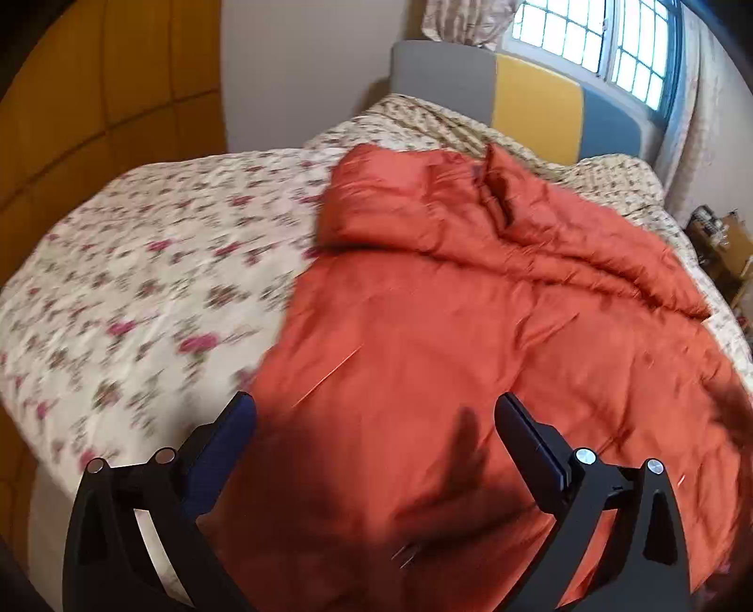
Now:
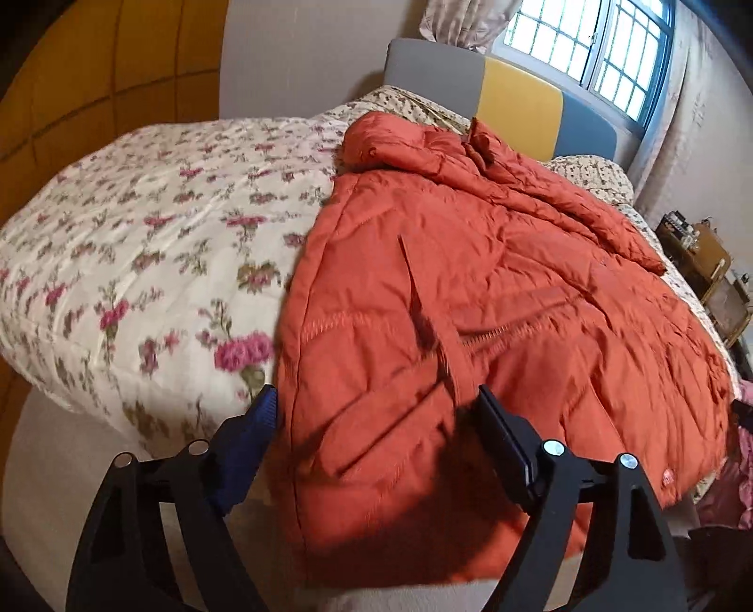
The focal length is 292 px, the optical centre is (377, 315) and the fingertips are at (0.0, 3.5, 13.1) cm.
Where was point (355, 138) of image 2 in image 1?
[332, 197]
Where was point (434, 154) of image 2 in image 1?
[433, 217]
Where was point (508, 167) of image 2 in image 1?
[533, 223]
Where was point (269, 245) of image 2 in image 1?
[217, 394]
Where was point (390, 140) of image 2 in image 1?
[370, 203]
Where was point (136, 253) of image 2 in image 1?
[98, 382]
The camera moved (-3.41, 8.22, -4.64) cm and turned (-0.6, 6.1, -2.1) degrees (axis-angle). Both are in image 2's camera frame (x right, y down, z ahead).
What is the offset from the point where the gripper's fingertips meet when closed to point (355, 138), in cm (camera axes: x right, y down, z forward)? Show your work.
In image 1: (332, 197)
Lens distortion: large, but it mostly cancels out here
Corrected for the turn = (332, 197) rotated by (0.6, -6.1, 2.1) degrees = (304, 189)
Parallax in x = 304 - 355 = -51 px
Pixels from centre = 304 - 377 = -73 px
Depth = (focal length * move right - pixels from centre * move ahead) / parallax = (292 * (-3.41) - (-73) * (-4.64)) / (-51) = (-995.72 - 338.72) / (-51) = -1334.44 / (-51) = 26.2 cm
Right of the camera ~ -2.3 cm
Down from the camera ~ -18.3 cm
From the fingertips = (right, down, depth) - fingertips = (-2.3, -18.3, 26.2) - (0.0, 3.5, 13.1) = (-2.3, -21.8, 13.1) cm
Between the fingers? no
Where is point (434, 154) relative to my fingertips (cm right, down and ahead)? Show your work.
In image 1: (433, 217)
Lens distortion: too large to triangulate
Depth ~ 24.0 cm
Right of the camera ~ 5.3 cm
Down from the camera ~ -15.1 cm
From the fingertips = (right, down, depth) - fingertips = (5.3, -15.1, 24.0) - (0.0, 3.5, 13.1) = (5.3, -18.6, 10.9) cm
Between the fingers? no
